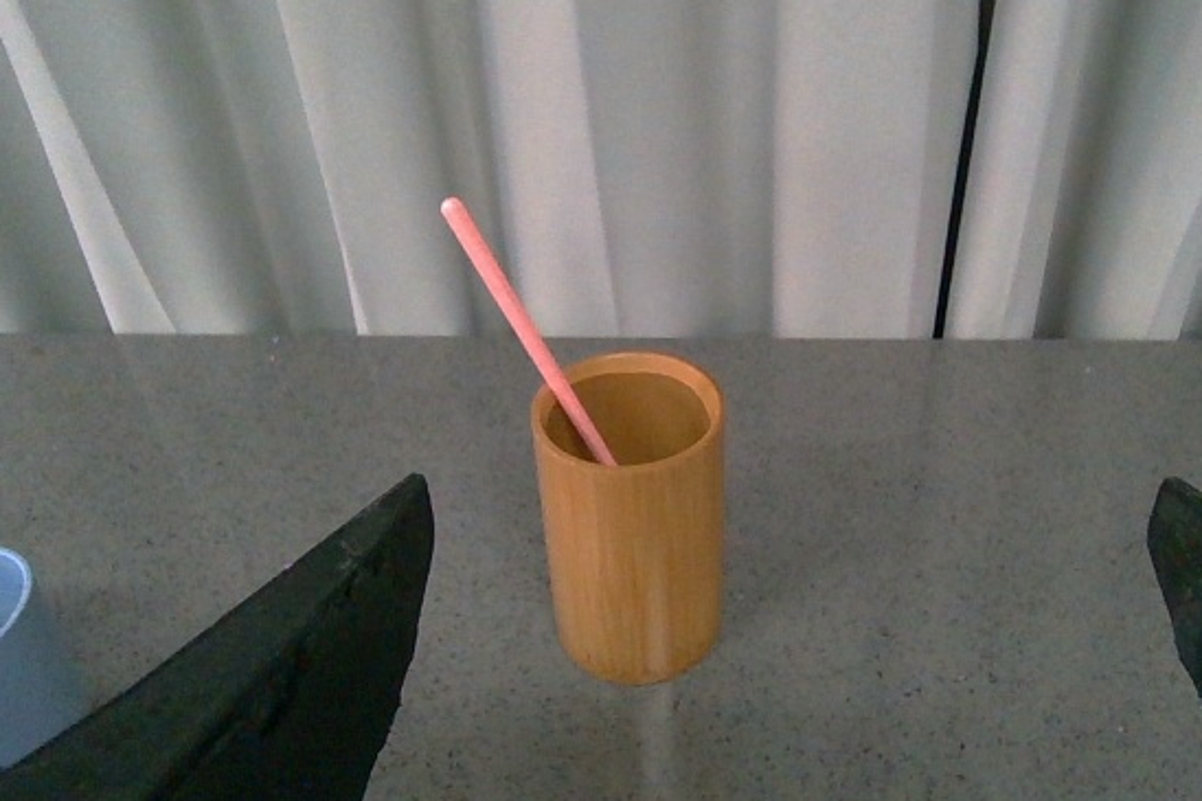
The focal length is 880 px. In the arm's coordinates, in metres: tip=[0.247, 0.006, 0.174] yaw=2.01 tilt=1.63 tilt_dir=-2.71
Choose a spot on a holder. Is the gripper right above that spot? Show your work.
Holder: at (632, 514)
Where the gripper would land: below the picture
Offset right in the picture ≈ -0.038 m
Offset up in the picture ≈ 0.182 m
Picture right, in the arm's axes = (cos(yaw), sin(yaw)) = (cos(2.01), sin(2.01)) = (-0.425, 0.905)
Picture up, in the arm's axes = (-sin(yaw), cos(yaw)) = (-0.905, -0.425)
Move = offset right · picture right + offset up · picture up = -0.038 · (-0.425, 0.905) + 0.182 · (-0.905, -0.425) = (-0.149, -0.112) m
New position = tip + move = (0.247, 0.006) + (-0.149, -0.112) = (0.098, -0.106) m
Length of the move = √((-0.149)² + (-0.112)²) = 0.186 m
Lined up (within 0.02 m)? 0.186 ≥ 0.02, so no
